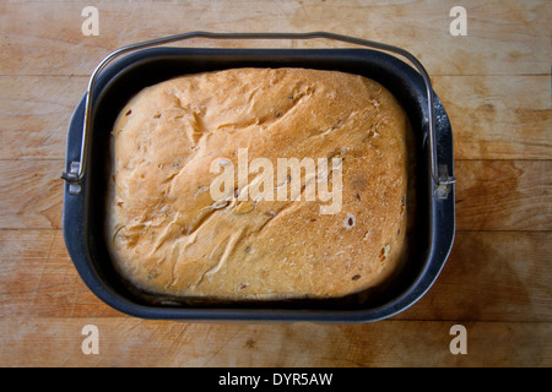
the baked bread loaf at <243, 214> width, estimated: 14.4cm
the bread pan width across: 19.2cm
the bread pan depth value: 29.0cm
